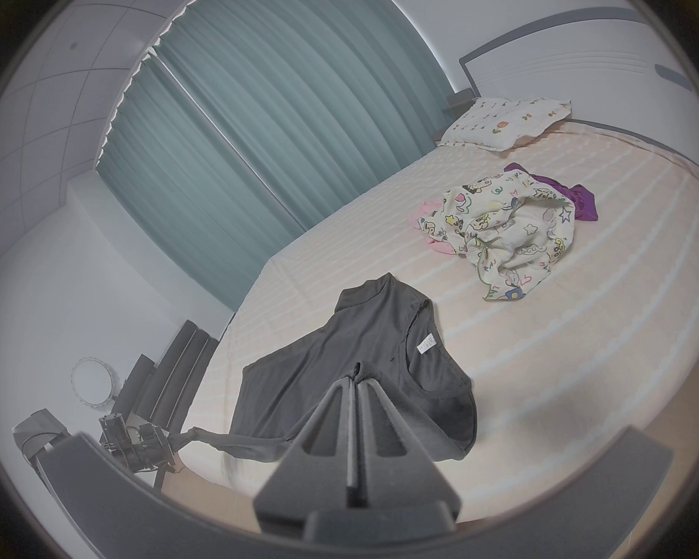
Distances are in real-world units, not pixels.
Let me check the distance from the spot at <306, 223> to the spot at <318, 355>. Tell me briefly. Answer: About 150.1 cm, straight-line.
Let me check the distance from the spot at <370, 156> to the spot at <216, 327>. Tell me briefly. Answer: About 265.4 cm, straight-line.
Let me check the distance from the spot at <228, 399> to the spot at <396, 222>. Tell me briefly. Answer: About 84.7 cm, straight-line.
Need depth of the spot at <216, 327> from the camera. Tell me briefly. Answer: 227.0 cm from the camera.
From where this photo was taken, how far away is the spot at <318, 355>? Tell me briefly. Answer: I'd estimate 43.7 cm.
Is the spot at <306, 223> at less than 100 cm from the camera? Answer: no
